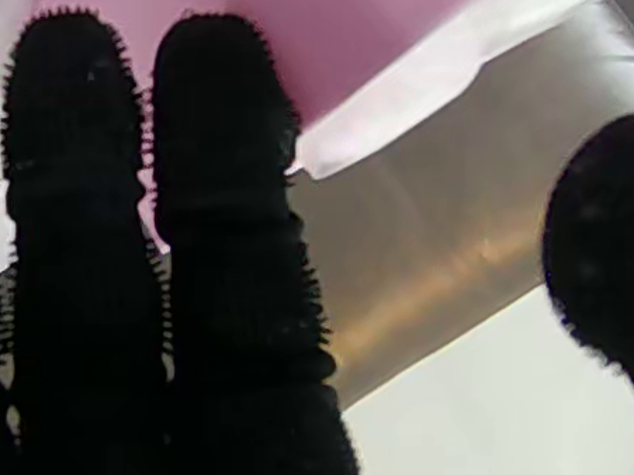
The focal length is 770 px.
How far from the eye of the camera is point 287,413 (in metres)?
0.098

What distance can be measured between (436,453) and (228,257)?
0.404 metres

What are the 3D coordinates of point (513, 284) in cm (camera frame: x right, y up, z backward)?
(10.9, -2.7, -51.2)

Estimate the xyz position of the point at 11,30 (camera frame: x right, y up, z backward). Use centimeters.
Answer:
(-6.7, 4.7, -15.9)

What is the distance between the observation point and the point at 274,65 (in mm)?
118

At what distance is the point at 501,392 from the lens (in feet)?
1.643

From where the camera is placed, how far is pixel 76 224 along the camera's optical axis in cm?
9.4

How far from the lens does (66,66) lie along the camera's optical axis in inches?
3.81

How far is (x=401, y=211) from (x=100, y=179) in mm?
417

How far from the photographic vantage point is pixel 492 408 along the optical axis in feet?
1.630

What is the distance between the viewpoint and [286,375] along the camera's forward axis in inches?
3.94

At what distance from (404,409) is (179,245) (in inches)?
15.63

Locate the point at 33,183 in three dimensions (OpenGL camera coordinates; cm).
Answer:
(-3.6, 0.7, -9.4)

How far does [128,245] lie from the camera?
0.097m

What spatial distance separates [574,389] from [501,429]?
0.052 metres

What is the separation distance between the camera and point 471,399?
0.495 meters

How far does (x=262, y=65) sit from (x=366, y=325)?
0.385m
